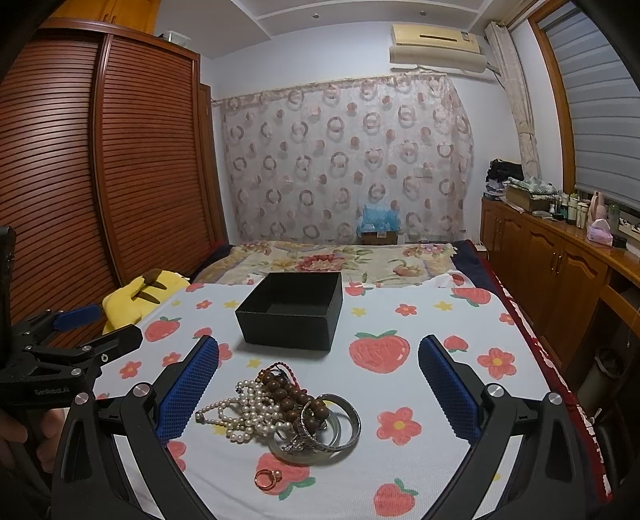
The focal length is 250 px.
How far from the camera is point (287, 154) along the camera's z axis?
206.4cm

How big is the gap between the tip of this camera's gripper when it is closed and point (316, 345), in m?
0.191

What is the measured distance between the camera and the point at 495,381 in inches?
8.27

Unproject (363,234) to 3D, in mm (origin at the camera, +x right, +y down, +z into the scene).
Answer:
(371, -298, 2026)

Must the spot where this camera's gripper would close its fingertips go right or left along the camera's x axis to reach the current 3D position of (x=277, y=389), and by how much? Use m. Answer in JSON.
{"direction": "left", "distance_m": 0.043}

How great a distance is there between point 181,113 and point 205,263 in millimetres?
889

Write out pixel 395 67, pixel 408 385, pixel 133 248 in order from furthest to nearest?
pixel 395 67
pixel 133 248
pixel 408 385

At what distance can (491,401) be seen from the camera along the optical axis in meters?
0.054

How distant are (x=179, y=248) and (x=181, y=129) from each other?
0.667 m

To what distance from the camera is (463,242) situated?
1.378m

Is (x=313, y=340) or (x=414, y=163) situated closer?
(x=313, y=340)

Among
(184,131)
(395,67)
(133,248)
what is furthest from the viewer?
(395,67)

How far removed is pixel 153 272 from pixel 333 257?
943 mm

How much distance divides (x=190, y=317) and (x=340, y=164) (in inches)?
76.70

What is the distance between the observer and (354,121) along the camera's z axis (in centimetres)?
184.1

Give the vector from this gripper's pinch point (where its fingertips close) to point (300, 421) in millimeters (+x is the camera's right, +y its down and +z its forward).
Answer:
(-17, 92, 50)

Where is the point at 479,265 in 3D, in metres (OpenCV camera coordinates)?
(0.810, -0.022, 1.060)

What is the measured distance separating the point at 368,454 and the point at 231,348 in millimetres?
240

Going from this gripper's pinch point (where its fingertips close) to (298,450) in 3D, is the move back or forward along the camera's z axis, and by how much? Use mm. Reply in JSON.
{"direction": "forward", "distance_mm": 50}

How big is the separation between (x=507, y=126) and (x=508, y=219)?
0.980 m

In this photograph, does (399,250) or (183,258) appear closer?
(183,258)

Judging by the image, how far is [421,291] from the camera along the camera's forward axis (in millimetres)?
419

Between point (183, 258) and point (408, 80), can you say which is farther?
point (408, 80)

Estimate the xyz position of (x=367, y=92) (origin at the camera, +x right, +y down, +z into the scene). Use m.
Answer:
(0.416, -1.539, 1.701)

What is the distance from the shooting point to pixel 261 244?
157.8 cm

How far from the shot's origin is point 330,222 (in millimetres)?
2244

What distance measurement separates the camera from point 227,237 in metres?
2.439
